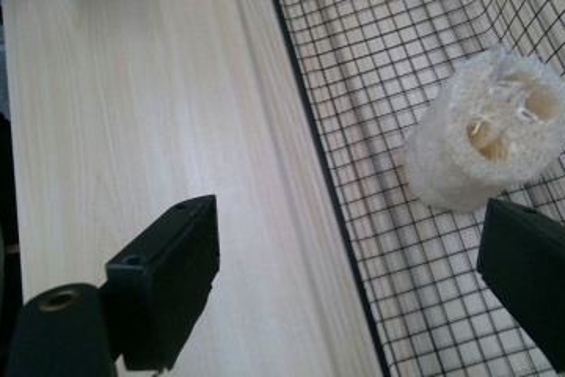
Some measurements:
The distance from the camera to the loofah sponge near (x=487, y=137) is 0.16 meters.
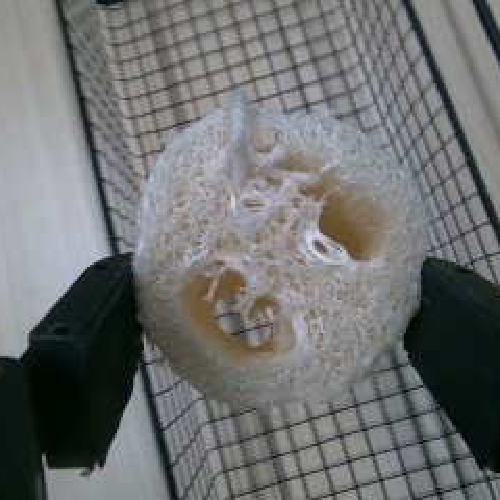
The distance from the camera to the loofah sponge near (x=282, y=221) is 0.07 meters.
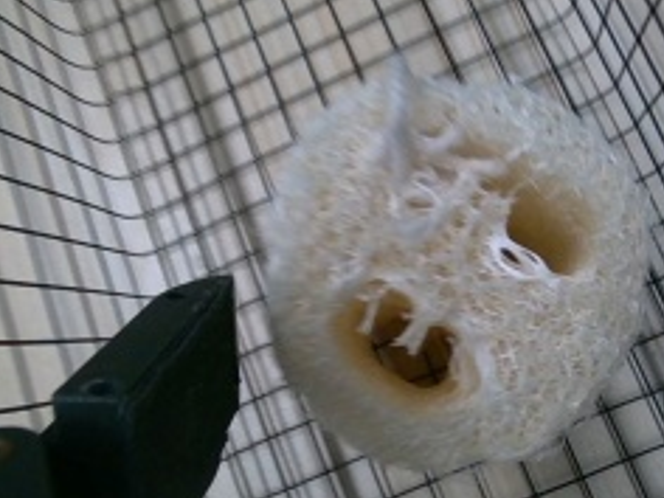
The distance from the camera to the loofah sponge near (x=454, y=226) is 0.09 meters.
